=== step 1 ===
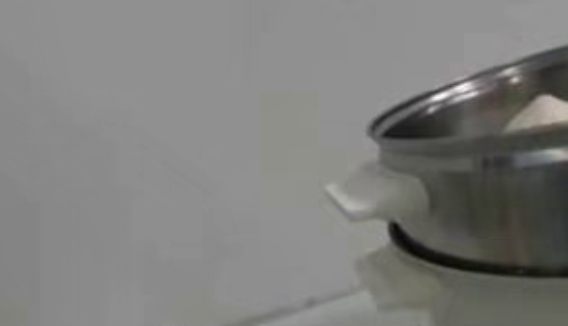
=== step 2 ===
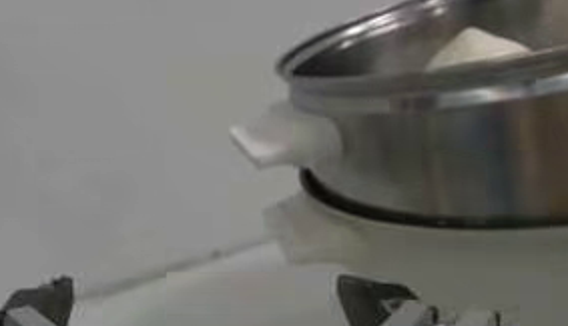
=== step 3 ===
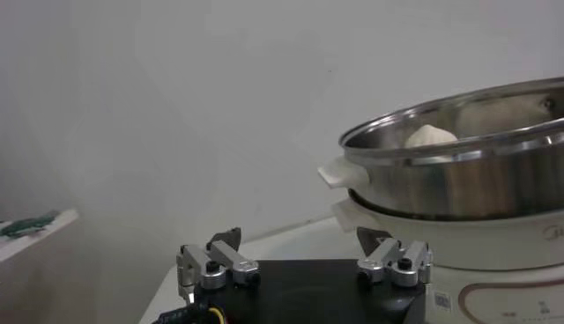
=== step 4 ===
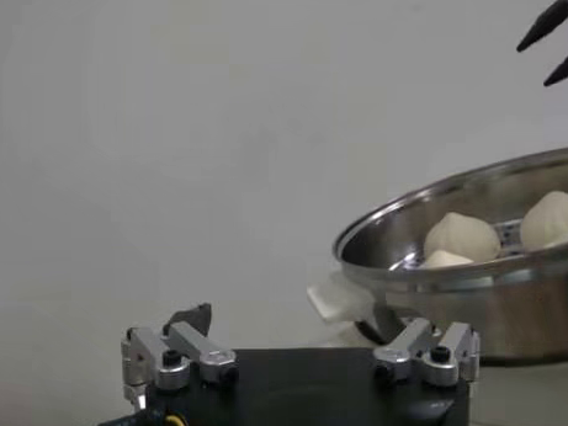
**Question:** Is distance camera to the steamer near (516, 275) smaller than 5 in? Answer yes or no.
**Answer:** No.

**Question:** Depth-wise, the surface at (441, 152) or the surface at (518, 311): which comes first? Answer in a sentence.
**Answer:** That's the surface at (518, 311).

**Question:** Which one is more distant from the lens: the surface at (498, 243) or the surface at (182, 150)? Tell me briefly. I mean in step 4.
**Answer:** Probably the surface at (182, 150).

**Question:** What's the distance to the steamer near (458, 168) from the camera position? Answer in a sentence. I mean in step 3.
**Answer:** I'd estimate 9.6 in.

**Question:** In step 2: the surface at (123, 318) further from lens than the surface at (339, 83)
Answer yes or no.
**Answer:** Yes.

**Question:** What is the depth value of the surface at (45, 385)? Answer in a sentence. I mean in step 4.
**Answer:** It's about 25.2 in away.

